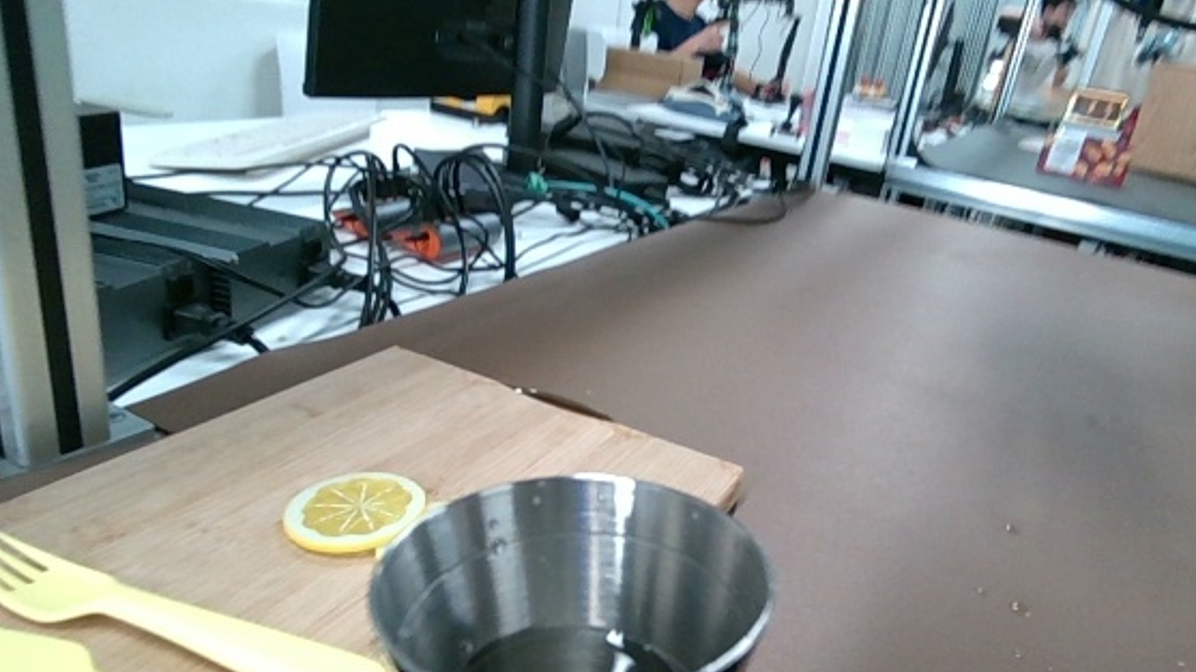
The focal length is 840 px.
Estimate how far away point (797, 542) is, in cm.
42.3
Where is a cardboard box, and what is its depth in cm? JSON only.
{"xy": [636, 74], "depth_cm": 257.7}
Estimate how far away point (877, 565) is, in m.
0.42
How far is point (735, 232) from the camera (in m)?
1.03
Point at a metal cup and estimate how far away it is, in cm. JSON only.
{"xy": [570, 623], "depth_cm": 13.6}
